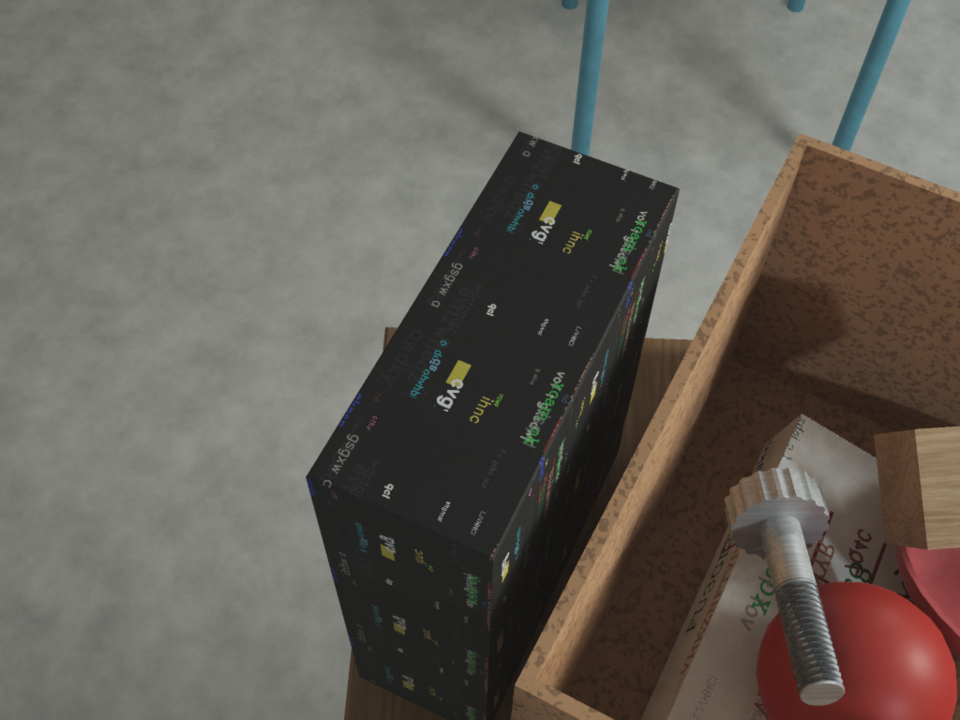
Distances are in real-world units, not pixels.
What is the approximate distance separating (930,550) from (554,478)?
0.688 ft

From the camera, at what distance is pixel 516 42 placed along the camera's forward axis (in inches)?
75.51

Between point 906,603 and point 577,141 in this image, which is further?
point 577,141

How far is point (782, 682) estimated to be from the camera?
0.432 meters

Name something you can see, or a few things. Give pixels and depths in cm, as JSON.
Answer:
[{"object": "bolt", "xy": [783, 534], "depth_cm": 44.3}]

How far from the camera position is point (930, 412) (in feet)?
1.886

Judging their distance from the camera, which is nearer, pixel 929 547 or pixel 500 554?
pixel 500 554

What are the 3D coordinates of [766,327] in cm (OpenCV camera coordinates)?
(14.4, -1.6, 58.6)

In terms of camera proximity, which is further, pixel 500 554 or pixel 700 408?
pixel 700 408

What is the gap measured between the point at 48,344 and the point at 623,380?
1.289 meters

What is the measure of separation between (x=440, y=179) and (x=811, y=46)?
0.670 meters

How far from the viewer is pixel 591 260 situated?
40.2 cm

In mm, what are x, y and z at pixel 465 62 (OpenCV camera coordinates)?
(-24, -482, 1893)

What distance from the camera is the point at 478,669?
440mm

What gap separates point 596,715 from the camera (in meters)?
0.357

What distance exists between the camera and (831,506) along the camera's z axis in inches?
20.44

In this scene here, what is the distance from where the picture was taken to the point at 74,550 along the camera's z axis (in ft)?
4.730

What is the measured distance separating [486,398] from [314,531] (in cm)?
112.3
